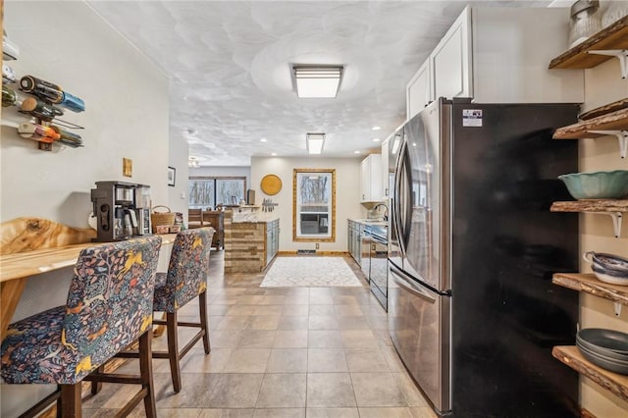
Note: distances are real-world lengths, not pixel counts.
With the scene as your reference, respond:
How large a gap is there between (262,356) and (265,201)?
4990 millimetres

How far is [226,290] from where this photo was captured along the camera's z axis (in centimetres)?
399

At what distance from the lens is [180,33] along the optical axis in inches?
83.9

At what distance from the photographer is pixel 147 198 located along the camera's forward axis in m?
2.17

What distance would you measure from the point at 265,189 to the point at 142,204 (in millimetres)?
4971

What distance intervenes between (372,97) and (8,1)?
2.91 metres

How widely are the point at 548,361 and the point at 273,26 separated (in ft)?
8.93

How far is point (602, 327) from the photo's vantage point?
4.85ft

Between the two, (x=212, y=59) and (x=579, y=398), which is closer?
(x=579, y=398)

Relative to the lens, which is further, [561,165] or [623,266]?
[561,165]

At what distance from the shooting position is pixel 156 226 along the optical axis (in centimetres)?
239

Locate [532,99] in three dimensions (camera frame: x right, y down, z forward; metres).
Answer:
(1.25, -0.63, 1.62)

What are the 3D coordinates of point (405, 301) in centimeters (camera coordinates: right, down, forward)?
(67, 67, 206)

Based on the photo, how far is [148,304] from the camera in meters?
1.50

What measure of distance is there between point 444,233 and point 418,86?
131 cm

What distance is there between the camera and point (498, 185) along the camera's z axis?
5.22 ft

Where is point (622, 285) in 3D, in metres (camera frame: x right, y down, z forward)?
(1.33, 0.33, 1.22)

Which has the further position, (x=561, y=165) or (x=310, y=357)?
(x=310, y=357)

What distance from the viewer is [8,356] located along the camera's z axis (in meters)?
1.11

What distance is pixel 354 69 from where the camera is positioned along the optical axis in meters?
2.63

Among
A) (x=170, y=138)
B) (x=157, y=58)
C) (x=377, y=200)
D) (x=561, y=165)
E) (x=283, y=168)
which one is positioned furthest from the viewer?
(x=283, y=168)

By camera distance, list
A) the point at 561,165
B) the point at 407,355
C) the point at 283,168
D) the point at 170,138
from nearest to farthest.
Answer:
the point at 561,165 → the point at 407,355 → the point at 170,138 → the point at 283,168

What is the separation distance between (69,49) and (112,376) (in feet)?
6.35
